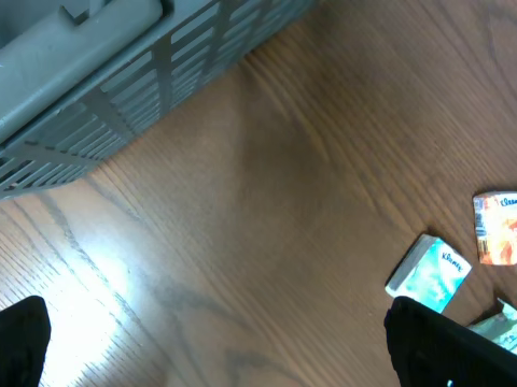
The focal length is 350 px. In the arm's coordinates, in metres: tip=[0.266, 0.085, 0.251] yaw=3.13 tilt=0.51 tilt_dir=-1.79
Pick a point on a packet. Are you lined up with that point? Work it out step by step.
Packet: pixel (505, 328)
Where the gripper would land: (184, 238)
Error right in the image ≈ 0.329 m
Error up in the image ≈ -0.091 m
Image right, in the arm's axes = (cos(yaw), sin(yaw)) = (cos(3.13), sin(3.13)) = (-1.000, 0.012)
Image up, in the arm's axes = (-sin(yaw), cos(yaw)) = (-0.012, -1.000)
Move = error right × image right + error up × image up = 0.329 × (-1.000, 0.012) + (-0.091) × (-0.012, -1.000) = (-0.328, 0.095) m
Target = tip + move = (0.266, 0.085) + (-0.328, 0.095) = (-0.062, 0.180) m
Length of the move = √((-0.328)² + 0.095²) = 0.341 m
Lined up (within 0.02 m)? 0.341 ≥ 0.02, so no
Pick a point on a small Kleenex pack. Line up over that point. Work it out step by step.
Small Kleenex pack: pixel (433, 270)
Where the gripper would land: (184, 238)
Error right in the image ≈ 0.246 m
Error up in the image ≈ -0.030 m
Image right, in the arm's axes = (cos(yaw), sin(yaw)) = (cos(3.13), sin(3.13)) = (-1.000, 0.012)
Image up, in the arm's axes = (-sin(yaw), cos(yaw)) = (-0.012, -1.000)
Move = error right × image right + error up × image up = 0.246 × (-1.000, 0.012) + (-0.030) × (-0.012, -1.000) = (-0.246, 0.033) m
Target = tip + move = (0.266, 0.085) + (-0.246, 0.033) = (0.020, 0.118) m
Length of the move = √((-0.246)² + 0.033²) = 0.248 m
Lined up to begin with (within 0.02 m)? 0.248 ≥ 0.02, so no
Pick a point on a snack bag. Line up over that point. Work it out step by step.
Snack bag: pixel (505, 209)
Where the gripper would land: (184, 238)
Error right in the image ≈ 0.325 m
Error up in the image ≈ 0.032 m
Image right, in the arm's axes = (cos(yaw), sin(yaw)) = (cos(3.13), sin(3.13)) = (-1.000, 0.012)
Image up, in the arm's axes = (-sin(yaw), cos(yaw)) = (-0.012, -1.000)
Move = error right × image right + error up × image up = 0.325 × (-1.000, 0.012) + 0.032 × (-0.012, -1.000) = (-0.325, -0.028) m
Target = tip + move = (0.266, 0.085) + (-0.325, -0.028) = (-0.059, 0.057) m
Length of the move = √((-0.325)² + (-0.028)²) = 0.326 m
Lined up to begin with (within 0.02 m)? 0.326 ≥ 0.02, so no
